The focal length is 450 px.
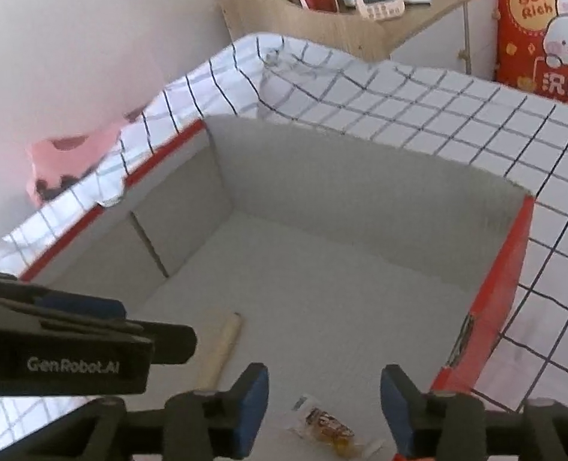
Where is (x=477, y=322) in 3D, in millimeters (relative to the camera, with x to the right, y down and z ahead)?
(88, 41, 187)

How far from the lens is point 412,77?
1.817ft

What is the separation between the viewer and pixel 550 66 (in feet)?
2.58

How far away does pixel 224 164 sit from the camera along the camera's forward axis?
1.327 feet

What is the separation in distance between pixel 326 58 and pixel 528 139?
33.7 centimetres

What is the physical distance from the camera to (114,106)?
69.9 cm

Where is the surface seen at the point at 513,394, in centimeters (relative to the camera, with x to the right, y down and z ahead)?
(14.6, 10.4, 24.4)

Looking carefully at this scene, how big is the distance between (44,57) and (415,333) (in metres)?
0.64

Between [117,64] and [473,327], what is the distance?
27.24 inches

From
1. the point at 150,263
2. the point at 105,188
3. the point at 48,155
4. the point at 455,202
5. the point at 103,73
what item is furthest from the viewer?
the point at 103,73

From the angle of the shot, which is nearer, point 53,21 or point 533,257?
point 533,257

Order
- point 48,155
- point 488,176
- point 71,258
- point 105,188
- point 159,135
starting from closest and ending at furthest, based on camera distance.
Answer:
point 488,176, point 71,258, point 105,188, point 159,135, point 48,155

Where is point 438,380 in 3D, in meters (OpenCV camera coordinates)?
(0.062, 0.060, 0.164)

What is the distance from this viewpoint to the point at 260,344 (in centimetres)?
32.3

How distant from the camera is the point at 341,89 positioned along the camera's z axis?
0.56 m

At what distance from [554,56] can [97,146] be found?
0.89 m

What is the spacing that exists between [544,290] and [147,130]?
0.51 metres

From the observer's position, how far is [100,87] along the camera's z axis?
667mm

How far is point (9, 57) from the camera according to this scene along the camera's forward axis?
21.30 inches

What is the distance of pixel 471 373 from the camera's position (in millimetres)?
218

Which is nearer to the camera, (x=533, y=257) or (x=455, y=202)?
(x=455, y=202)

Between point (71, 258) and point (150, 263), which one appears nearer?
point (71, 258)

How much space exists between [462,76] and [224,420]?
1.849 ft
